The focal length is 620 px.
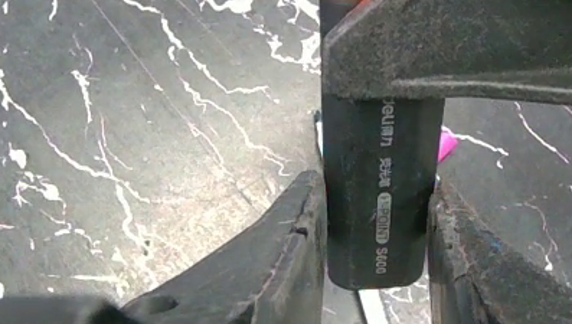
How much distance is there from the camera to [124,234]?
0.304 meters

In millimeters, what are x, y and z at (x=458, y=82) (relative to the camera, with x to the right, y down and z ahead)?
(34, -15, 117)

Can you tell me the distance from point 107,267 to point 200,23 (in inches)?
5.10

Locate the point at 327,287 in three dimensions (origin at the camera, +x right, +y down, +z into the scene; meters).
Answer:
(0.021, 0.060, 0.308)

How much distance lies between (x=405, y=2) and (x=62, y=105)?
0.240 m

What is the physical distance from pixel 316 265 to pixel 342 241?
0.017m

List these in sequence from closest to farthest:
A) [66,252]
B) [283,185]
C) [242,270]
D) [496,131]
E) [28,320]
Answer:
[28,320]
[242,270]
[66,252]
[283,185]
[496,131]

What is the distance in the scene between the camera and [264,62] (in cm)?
33.4

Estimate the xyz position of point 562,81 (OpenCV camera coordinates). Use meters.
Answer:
(0.054, -0.016, 0.114)

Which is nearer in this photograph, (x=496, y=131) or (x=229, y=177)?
(x=229, y=177)

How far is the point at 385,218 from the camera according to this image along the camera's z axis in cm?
14.1

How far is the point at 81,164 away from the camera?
12.15 inches

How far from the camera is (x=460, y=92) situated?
119 millimetres

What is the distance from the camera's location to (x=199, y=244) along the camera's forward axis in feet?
1.004

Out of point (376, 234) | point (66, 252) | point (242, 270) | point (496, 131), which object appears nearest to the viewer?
point (242, 270)

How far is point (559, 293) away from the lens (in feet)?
0.254

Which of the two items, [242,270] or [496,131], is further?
[496,131]

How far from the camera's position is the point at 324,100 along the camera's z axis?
0.433ft

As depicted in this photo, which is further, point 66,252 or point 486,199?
point 486,199

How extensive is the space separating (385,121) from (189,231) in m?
0.194

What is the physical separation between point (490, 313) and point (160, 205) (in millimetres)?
252

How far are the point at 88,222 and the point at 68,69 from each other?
76 mm

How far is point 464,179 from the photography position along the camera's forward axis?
33.1 centimetres
